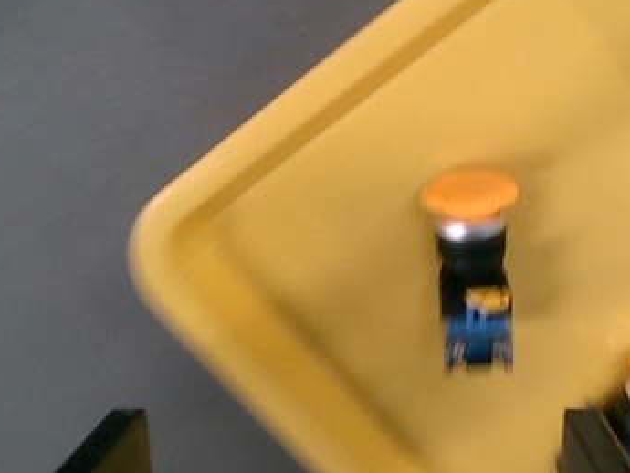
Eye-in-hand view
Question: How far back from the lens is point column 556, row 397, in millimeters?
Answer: Approx. 335 millimeters

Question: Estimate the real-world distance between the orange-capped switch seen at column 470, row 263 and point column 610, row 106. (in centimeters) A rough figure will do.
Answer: Approx. 9 centimeters

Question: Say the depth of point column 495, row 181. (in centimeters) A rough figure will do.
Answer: Approx. 28 centimeters

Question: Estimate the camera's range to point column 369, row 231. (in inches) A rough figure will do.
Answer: Approx. 12 inches

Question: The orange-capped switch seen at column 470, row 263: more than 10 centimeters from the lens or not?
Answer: Yes

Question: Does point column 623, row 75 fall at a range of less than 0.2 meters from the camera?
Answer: No

